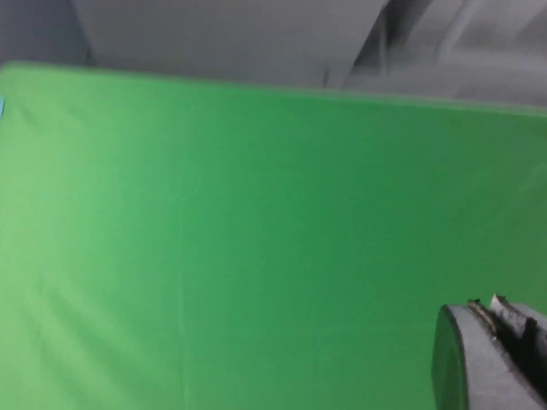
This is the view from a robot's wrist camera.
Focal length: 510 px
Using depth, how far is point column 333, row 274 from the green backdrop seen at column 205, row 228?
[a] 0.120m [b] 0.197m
b
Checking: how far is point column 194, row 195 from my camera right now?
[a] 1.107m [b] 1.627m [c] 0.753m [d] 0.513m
c
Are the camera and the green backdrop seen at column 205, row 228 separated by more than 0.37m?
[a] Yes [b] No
a
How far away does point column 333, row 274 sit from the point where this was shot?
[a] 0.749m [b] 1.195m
a
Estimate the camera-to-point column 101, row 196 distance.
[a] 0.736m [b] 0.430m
a
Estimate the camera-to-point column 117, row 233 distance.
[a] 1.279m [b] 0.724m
b
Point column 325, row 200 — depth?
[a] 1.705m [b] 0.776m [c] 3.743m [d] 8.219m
b
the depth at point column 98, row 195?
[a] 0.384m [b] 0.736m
b
